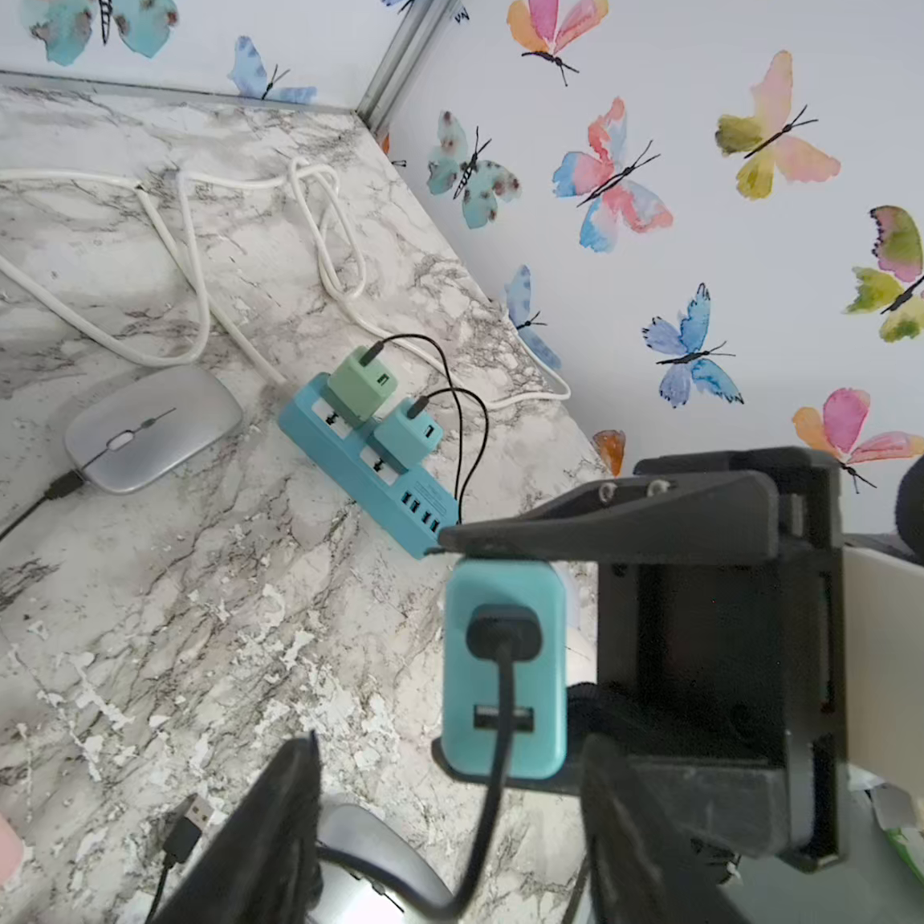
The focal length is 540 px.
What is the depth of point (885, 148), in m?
0.518
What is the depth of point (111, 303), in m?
0.379
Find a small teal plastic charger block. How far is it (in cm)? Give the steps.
Pixel: (527, 584)
Edges: (444, 667), (564, 670)
Apparent size = √((564 − 444)² + (670 − 667)²) = 120 px
True size ≈ 2.4 cm
Depth = focal length × true size / apparent size = 540 × 2.4 / 120 = 10.8 cm
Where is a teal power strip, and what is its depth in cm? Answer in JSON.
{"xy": [404, 500], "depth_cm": 42.9}
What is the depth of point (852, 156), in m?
0.533
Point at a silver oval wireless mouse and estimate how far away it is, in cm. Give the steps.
Pixel: (141, 430)
Edges: (79, 470), (218, 381)
Apparent size = √((218 − 79)² + (470 − 381)²) = 165 px
True size ≈ 10.3 cm
Depth = focal length × true size / apparent size = 540 × 10.3 / 165 = 33.7 cm
